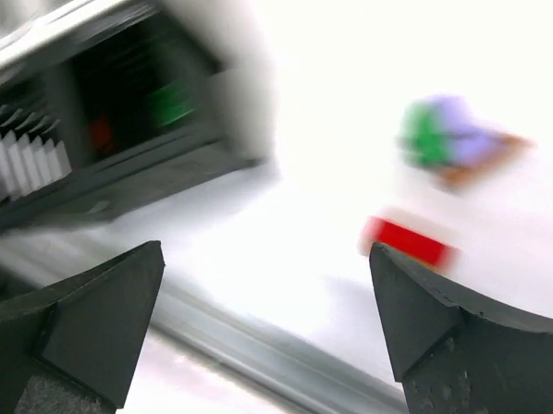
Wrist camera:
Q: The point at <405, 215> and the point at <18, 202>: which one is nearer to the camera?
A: point at <18, 202>
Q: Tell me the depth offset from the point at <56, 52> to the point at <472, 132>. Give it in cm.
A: 3.8
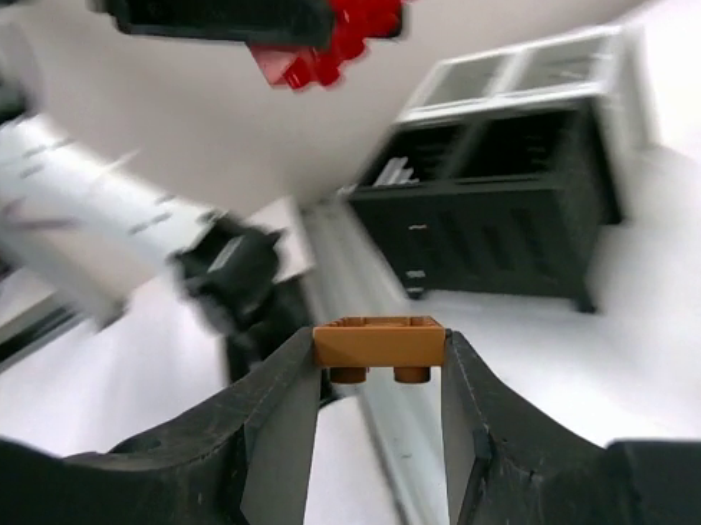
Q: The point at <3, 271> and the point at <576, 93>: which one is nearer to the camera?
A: point at <576, 93>
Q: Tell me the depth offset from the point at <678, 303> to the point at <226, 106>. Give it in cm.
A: 34.5
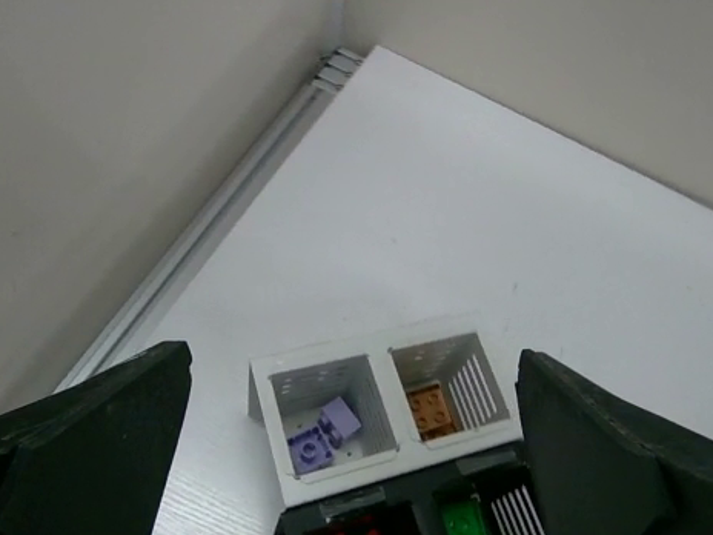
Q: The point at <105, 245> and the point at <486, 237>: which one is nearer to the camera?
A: point at <105, 245>
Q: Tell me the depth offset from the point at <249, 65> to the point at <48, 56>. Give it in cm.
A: -26.7
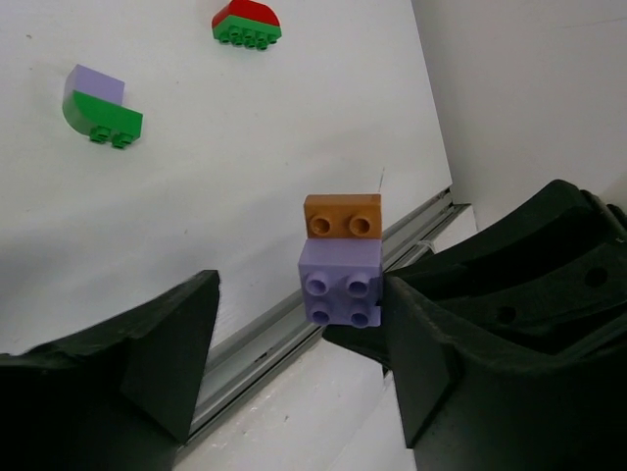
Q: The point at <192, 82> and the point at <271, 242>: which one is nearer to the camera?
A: point at <192, 82>
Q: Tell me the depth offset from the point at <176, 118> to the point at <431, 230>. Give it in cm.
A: 34.3
